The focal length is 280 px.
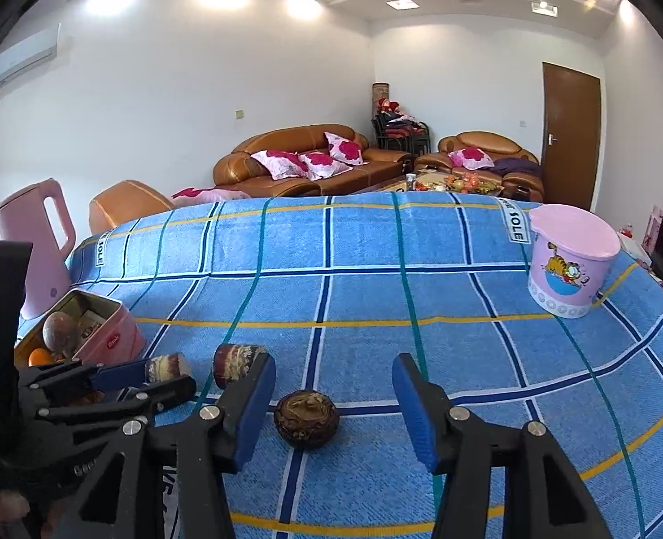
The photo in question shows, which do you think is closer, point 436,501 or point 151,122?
point 436,501

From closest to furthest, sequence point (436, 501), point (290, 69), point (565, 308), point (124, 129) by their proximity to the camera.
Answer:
point (436, 501) < point (565, 308) < point (124, 129) < point (290, 69)

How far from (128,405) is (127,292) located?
10.55 inches

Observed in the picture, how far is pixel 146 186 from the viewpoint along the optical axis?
1040mm

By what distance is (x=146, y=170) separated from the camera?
5.932 feet

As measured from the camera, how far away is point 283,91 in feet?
8.46

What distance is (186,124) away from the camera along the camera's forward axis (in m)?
1.95

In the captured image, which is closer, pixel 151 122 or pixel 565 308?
pixel 565 308

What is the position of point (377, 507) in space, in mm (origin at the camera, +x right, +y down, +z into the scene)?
(24, 119, 99)

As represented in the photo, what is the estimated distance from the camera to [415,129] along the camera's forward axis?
129.89 inches

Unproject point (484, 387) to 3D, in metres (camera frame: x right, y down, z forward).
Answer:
(0.105, 0.079, 0.154)

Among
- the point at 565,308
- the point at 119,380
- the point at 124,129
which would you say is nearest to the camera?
the point at 119,380

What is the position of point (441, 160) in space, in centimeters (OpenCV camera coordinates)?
(126.4, -128.2, 284.7)

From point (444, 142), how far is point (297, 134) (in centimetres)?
194.4

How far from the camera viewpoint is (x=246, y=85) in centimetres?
223.0

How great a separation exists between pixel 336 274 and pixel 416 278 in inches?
3.27

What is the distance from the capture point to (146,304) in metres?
0.27

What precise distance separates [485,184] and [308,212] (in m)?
1.90

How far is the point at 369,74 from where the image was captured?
3.51 m

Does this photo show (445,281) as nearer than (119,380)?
No

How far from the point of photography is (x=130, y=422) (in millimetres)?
60

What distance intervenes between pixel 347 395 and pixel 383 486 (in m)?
0.07

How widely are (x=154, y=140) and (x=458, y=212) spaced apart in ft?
7.95
